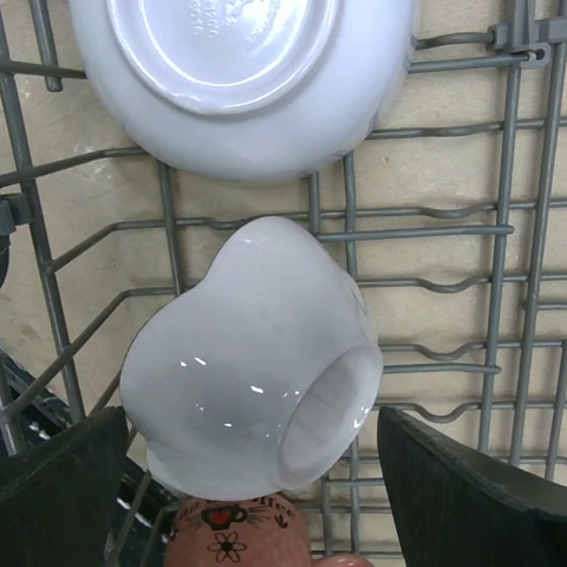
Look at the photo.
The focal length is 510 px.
the small bowl located at (248, 85) depth along approach from the gripper tips (inches): 1.9
